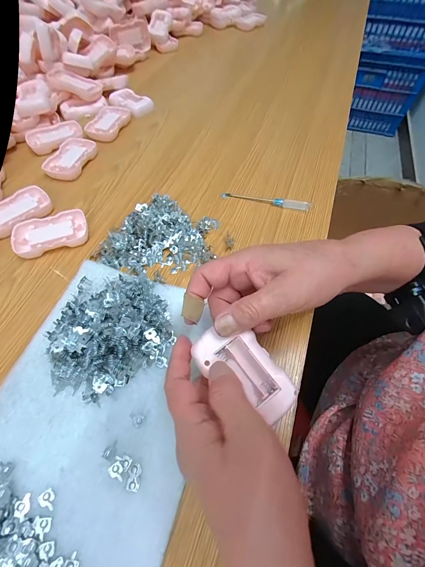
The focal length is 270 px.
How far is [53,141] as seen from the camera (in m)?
0.453

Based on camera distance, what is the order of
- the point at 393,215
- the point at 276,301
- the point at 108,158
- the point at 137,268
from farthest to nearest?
the point at 393,215 → the point at 108,158 → the point at 137,268 → the point at 276,301

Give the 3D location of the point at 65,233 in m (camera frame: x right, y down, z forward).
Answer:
(-0.188, -0.064, 0.341)

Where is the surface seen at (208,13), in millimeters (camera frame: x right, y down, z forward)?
(-12, -757, 748)

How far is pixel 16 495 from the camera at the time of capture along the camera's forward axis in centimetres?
20.5

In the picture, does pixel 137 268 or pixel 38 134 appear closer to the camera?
pixel 137 268

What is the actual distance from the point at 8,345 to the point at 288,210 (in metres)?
0.377

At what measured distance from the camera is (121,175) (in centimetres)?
42.0

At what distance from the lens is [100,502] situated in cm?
20.3

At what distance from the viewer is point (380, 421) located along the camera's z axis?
9.35 inches

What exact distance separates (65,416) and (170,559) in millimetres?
136

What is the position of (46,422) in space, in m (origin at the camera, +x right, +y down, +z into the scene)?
(-0.145, 0.121, 0.232)

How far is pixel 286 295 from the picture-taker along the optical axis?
19.5cm

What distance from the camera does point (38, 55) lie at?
0.490 metres

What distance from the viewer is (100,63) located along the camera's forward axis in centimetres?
57.1

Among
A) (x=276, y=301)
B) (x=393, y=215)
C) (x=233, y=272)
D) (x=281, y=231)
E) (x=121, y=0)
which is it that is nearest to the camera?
(x=276, y=301)

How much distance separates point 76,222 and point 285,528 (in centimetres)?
36.9

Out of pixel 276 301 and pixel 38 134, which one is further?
pixel 38 134

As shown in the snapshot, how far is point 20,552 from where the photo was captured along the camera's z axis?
187mm

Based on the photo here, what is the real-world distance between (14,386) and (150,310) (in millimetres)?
140

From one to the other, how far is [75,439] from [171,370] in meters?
0.107

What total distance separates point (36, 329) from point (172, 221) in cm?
19.6

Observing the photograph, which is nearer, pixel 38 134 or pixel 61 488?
pixel 61 488
